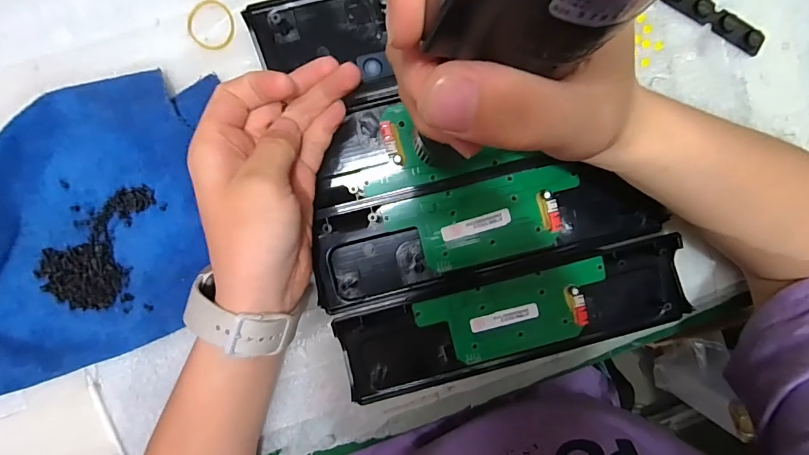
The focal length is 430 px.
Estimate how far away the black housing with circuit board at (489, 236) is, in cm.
29.7
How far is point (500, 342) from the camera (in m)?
0.29
